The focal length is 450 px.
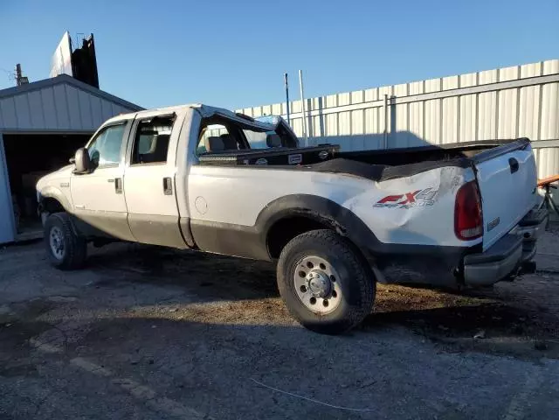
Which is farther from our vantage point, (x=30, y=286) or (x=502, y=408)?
(x=30, y=286)

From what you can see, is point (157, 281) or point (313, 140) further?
point (313, 140)

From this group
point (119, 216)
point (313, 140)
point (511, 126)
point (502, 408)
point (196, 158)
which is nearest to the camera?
point (502, 408)

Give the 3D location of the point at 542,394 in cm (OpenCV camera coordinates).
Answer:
(162, 113, 275)

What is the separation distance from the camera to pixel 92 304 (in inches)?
193

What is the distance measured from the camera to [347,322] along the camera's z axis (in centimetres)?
360

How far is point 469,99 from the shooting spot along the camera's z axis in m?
8.96

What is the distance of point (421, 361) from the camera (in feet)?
10.6

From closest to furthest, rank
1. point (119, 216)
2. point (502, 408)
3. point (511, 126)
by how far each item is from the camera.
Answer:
point (502, 408)
point (119, 216)
point (511, 126)

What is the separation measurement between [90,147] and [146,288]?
2.08 meters

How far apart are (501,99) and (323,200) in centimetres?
673

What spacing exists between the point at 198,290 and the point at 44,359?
1.90 m

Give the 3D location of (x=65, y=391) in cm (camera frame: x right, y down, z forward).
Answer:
(-147, 125, 307)

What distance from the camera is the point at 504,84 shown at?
27.9 ft

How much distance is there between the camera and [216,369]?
10.8 ft

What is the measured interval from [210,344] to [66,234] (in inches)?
139

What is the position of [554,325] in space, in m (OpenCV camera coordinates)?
(2.31, 0.97, 3.75)

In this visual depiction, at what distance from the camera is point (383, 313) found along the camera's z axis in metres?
4.21

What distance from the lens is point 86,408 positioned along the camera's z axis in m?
2.85

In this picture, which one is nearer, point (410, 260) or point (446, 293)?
point (410, 260)

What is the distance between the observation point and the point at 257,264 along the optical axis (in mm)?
6324

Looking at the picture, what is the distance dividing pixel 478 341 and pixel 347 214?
1444 mm

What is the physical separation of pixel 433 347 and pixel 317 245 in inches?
46.9
